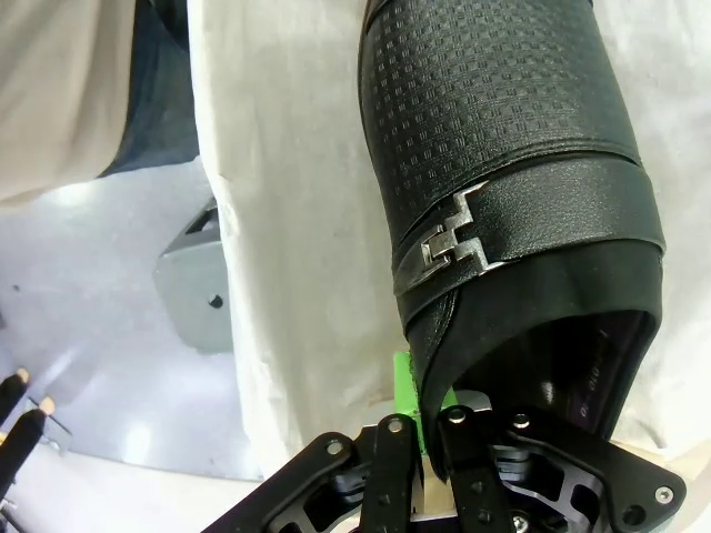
Q: How far off is the spot at (x=550, y=92) from whoever took this picture? Give it in millimeters. Number only.
A: 94
Q: the spot at (x=253, y=17) vs the spot at (x=433, y=61), which is further away
A: spot at (x=253, y=17)
Q: How far apart are the spot at (x=253, y=17) and the spot at (x=28, y=104) in real space, point to point? Give it in millimeters. Number only.
A: 209
